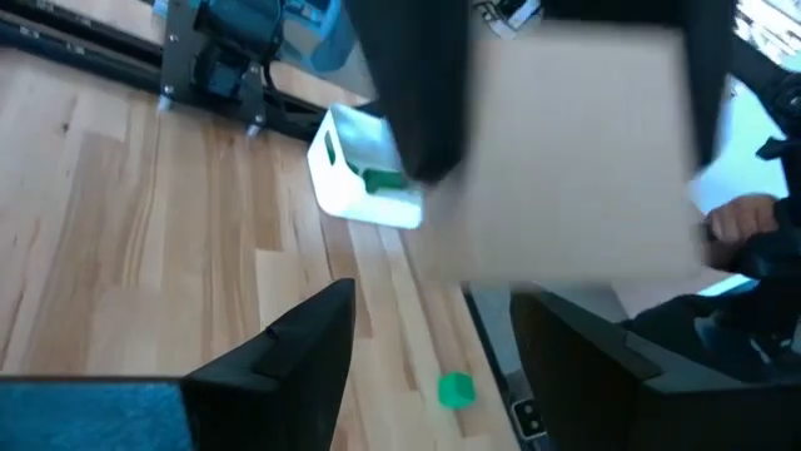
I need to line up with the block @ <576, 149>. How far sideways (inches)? Around 0.7 inches right.
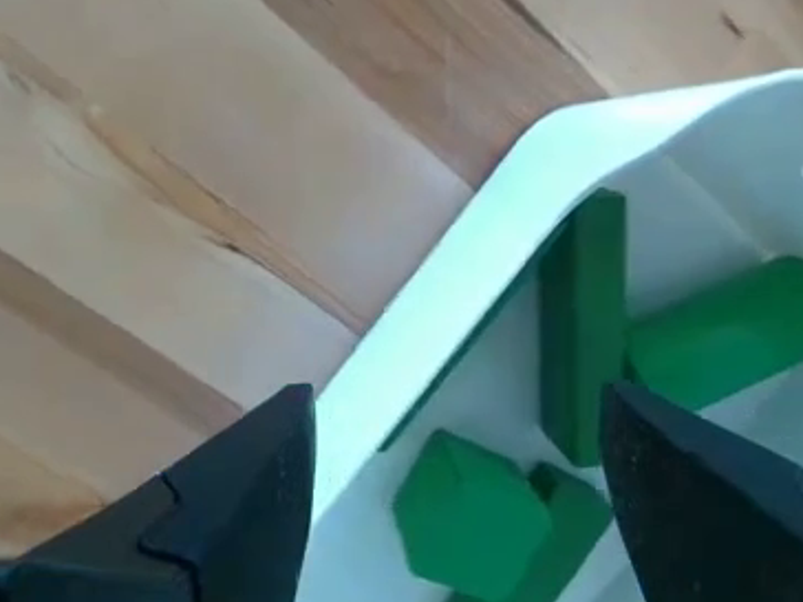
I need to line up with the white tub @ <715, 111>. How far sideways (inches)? Around 1.7 inches right.
